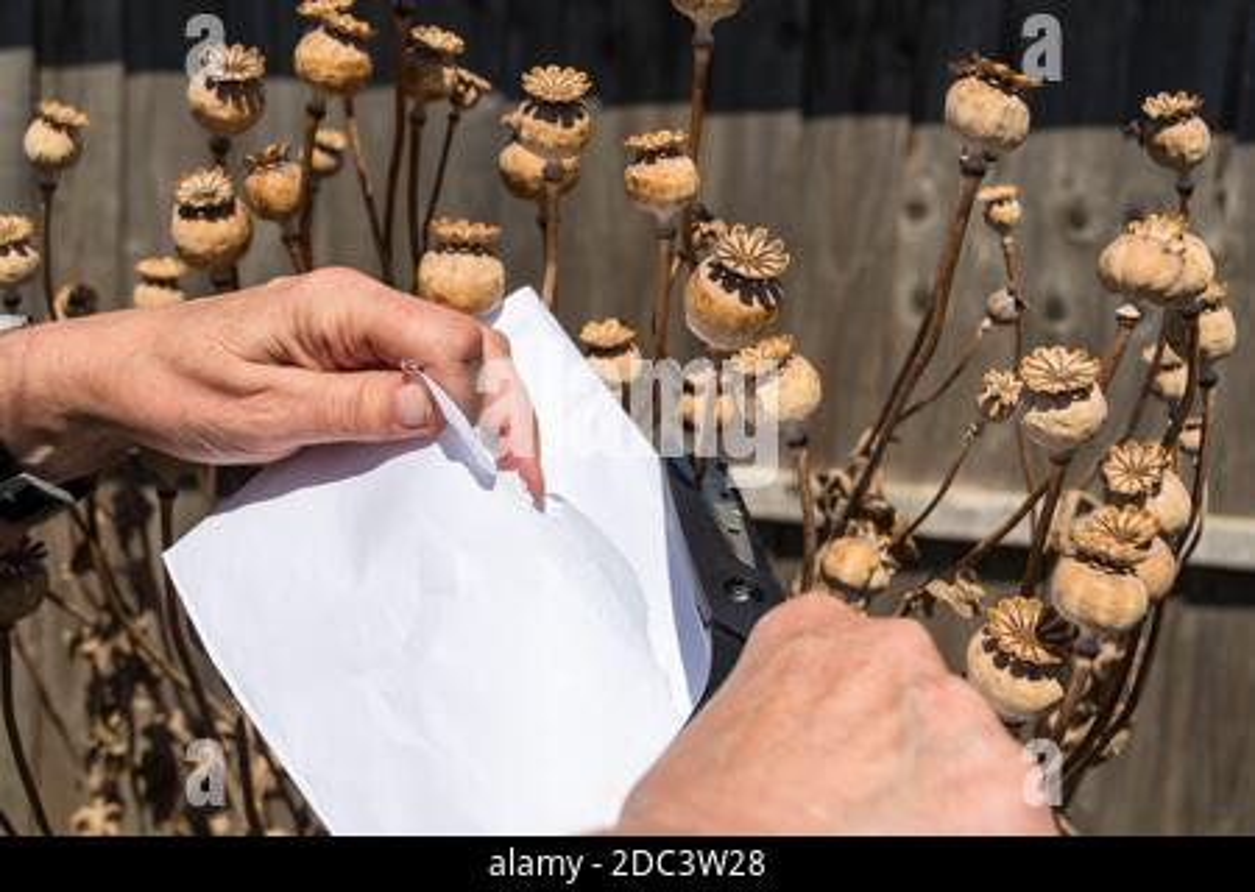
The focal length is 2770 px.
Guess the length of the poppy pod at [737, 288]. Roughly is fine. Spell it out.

Thirty-five millimetres.

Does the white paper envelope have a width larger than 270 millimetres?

No.

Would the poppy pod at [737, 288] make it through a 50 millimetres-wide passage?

Yes.

